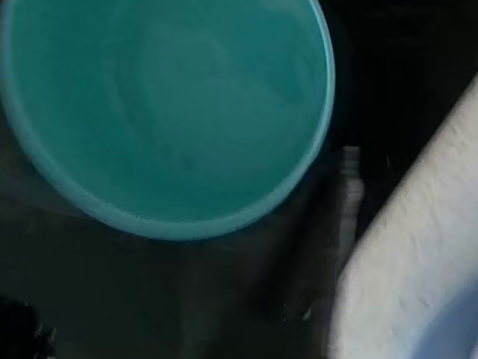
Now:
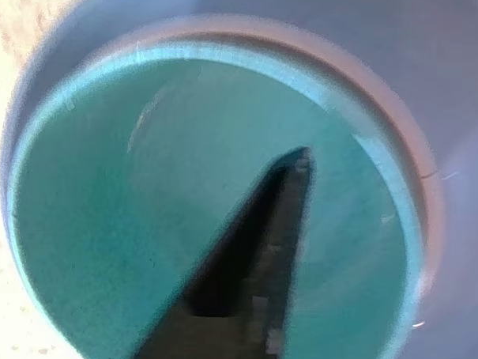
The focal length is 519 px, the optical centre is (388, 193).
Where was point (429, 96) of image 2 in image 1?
out of view
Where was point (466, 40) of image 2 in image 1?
out of view
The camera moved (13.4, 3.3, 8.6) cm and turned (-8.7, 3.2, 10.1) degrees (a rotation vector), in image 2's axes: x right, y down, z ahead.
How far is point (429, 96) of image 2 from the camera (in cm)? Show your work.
Same point in image 1: out of view, so can't triangulate
Depth ~ 19.3 cm
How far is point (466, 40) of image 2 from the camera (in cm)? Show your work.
Same point in image 1: out of view, so can't triangulate
Depth ~ 18.8 cm
